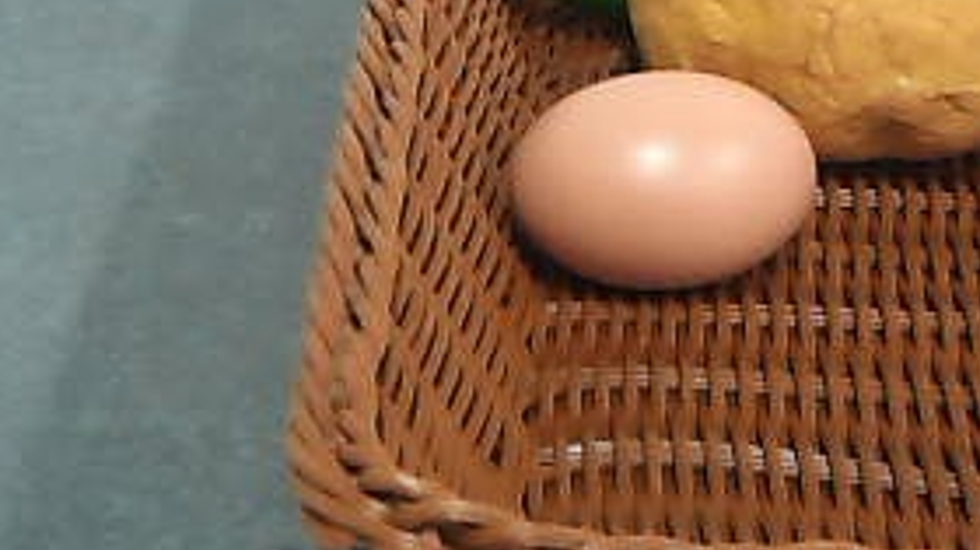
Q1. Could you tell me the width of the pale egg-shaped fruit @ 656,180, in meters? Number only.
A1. 0.058

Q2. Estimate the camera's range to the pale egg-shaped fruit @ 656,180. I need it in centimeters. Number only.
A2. 30.0

